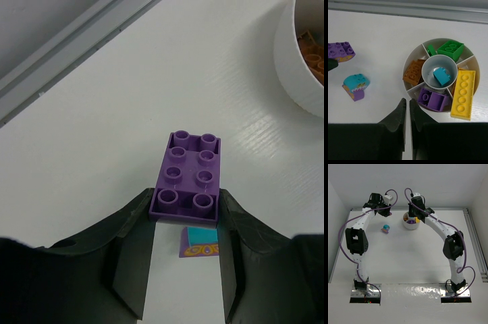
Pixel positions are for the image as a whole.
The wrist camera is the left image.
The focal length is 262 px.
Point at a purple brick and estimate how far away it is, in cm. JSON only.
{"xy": [188, 172], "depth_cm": 13.5}
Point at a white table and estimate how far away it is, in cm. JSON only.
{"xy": [79, 135], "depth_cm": 31.2}
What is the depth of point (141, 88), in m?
0.305
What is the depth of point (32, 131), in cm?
31.6
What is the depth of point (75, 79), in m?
0.311
